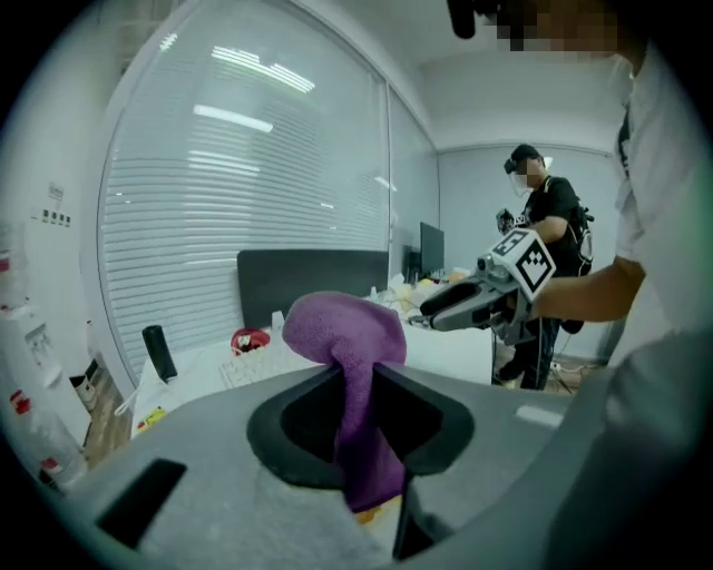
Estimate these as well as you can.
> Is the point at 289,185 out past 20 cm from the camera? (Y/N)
Y.
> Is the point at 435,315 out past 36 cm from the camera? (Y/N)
N.
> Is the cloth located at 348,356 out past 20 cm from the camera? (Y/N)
N.
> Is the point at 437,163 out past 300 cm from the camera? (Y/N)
N.
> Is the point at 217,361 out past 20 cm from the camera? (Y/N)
Y.
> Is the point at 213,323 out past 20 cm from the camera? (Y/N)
Y.
